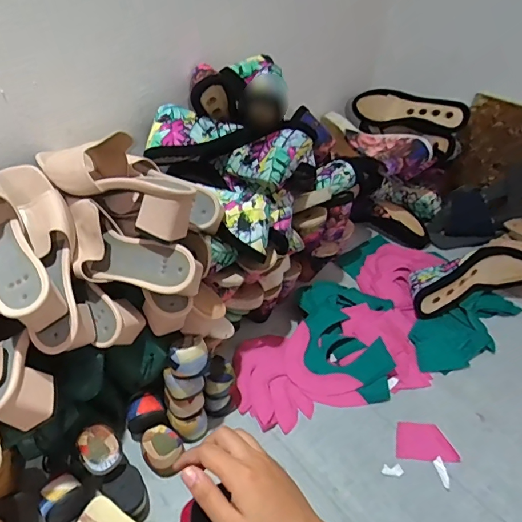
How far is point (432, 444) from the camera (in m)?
0.592
